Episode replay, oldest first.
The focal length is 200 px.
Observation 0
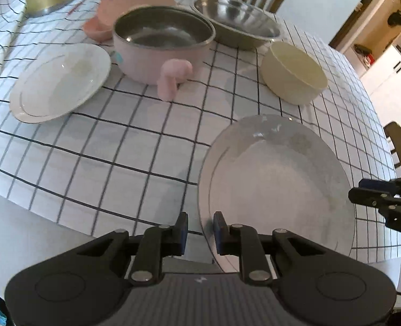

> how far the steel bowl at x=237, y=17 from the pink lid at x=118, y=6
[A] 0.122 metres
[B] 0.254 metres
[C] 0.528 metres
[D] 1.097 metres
B
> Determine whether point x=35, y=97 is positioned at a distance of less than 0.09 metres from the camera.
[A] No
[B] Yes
A
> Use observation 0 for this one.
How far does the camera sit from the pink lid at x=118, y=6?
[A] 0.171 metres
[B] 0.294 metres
B
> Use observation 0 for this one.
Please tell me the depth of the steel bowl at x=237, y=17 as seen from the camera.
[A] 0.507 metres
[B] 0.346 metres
B
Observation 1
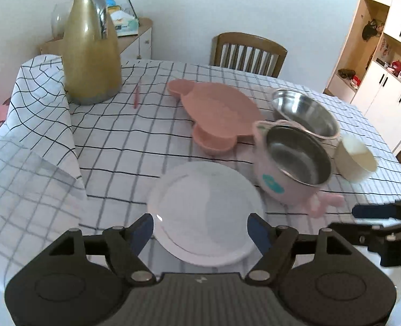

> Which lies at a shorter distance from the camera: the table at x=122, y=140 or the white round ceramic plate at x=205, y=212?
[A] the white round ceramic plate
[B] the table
A
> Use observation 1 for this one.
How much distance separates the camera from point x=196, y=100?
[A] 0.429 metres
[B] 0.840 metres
A
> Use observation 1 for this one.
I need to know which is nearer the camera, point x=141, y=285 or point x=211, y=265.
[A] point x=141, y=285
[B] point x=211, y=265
A
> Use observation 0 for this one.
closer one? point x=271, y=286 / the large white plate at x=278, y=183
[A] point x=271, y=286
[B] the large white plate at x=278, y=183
A
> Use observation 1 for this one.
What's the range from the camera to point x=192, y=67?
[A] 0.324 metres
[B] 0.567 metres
B
